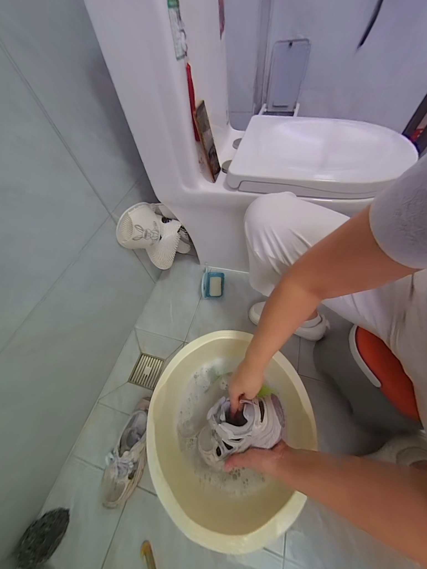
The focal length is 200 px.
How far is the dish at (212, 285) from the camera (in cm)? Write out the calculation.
Edge pixels: (211, 270), (211, 298)
Actual span parallel to the image plane ≈ 11.5 cm
Span in the image = 298 - 270 = 28 px
Distance from the camera = focal length × actual span / span in the image = 200 × 11.5 / 28 = 82.1 cm
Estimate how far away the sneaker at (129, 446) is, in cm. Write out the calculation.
Edge pixels: (141, 400), (122, 506)
Actual span parallel to the image plane ≈ 29.9 cm
Span in the image = √((141 - 122)² + (506 - 400)²) = 108 px
Distance from the camera = focal length × actual span / span in the image = 200 × 29.9 / 108 = 55.4 cm
